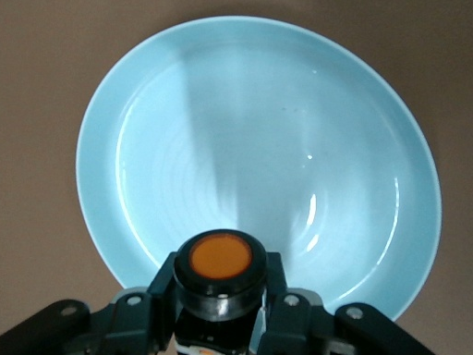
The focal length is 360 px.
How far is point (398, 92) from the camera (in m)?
0.16
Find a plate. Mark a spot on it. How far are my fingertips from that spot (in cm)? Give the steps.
Where the fingertips would meet: at (223, 285), depth: about 16.4 cm
Plate: at (244, 123), depth: about 17.9 cm
Ahead = object depth - fingertip depth = 17.9 - 16.4 = 1.5 cm
Right of the fingertips: about 1.0 cm
Down from the fingertips: about -7.5 cm
Total distance = sqrt(ahead^2 + right^2 + down^2) = sqrt(1.5^2 + 1.0^2 + (-7.5)^2) = 7.7 cm
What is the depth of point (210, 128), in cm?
18.5
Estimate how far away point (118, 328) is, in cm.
9.8
